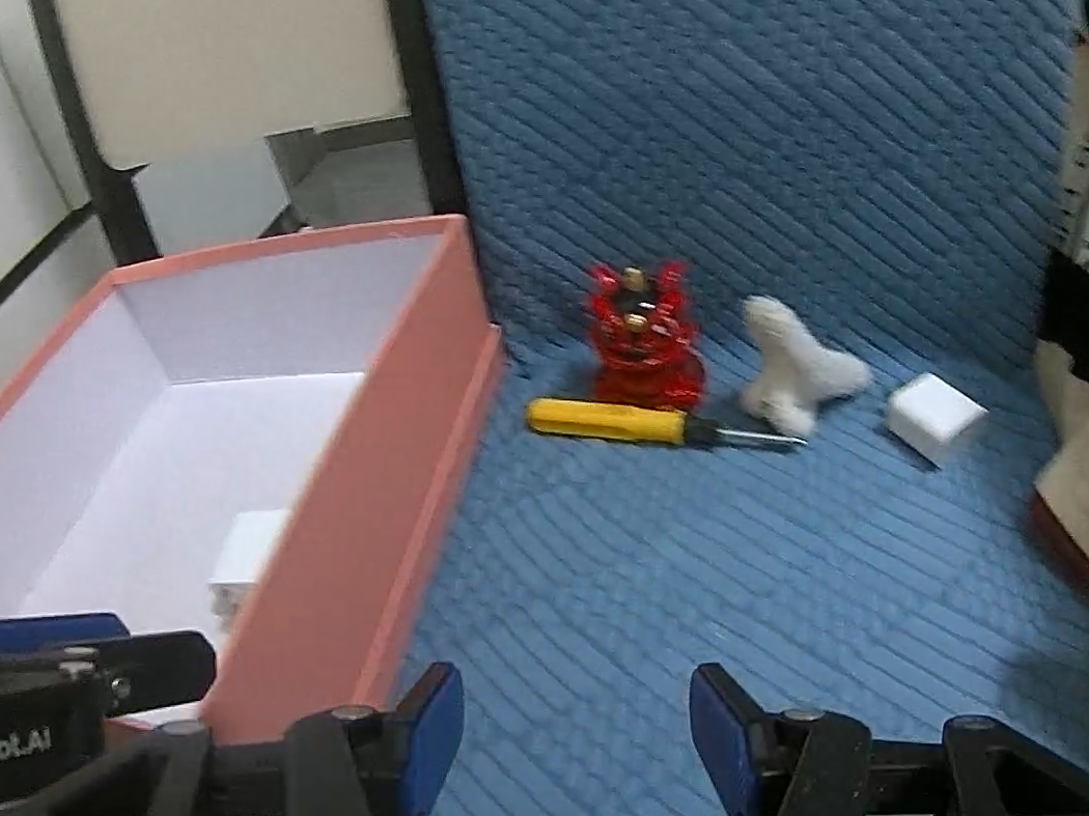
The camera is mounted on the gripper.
- sensor-to-box @ (x=316, y=372) distance: 0.54 m
- the red lion figurine @ (x=645, y=335) z distance from camera: 0.42 m
- the white charger @ (x=927, y=415) vs the yellow-handled screwdriver @ (x=548, y=415) nearer: the white charger
- the red lion figurine @ (x=645, y=335) physical width: 0.06 m
